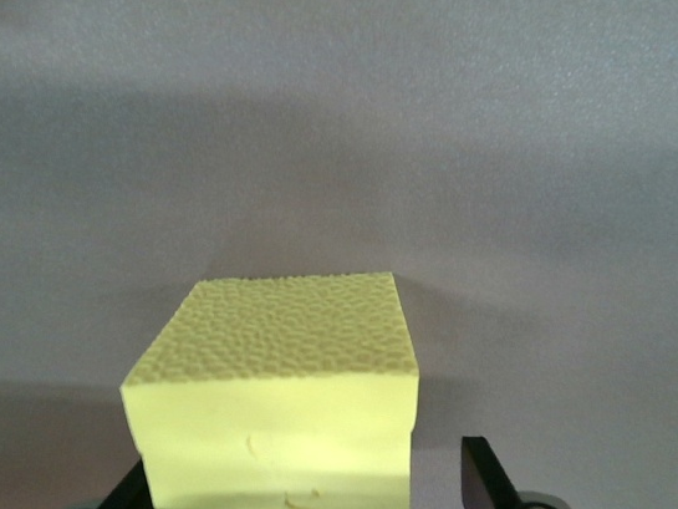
I need the actual distance from the yellow cube seen at [279, 408] to point [90, 194], not the on-screen one.
A. 9.2 centimetres
B. 15.8 centimetres
Answer: A. 9.2 centimetres
how far between point [664, 152] and point [340, 14]
A. 10.2 centimetres
B. 5.7 centimetres
Answer: A. 10.2 centimetres
How far into the scene is the yellow cube seen at [279, 408], counting from the camera?
A. 21.0 centimetres
B. 14.3 centimetres
C. 6.5 centimetres
D. 9.7 centimetres
Answer: D. 9.7 centimetres
Between point [278, 70] and point [32, 350], which is nearer the lens?
A. point [278, 70]
B. point [32, 350]
Answer: A. point [278, 70]
Give the depth of point [664, 152] relative to the camera.
A. 26.8 centimetres
B. 14.0 centimetres
Answer: B. 14.0 centimetres
Please tell me the depth of point [600, 285] as seen from the camera.
A. 10.8 centimetres
B. 5.4 centimetres
C. 7.6 centimetres
D. 15.2 centimetres
Answer: D. 15.2 centimetres
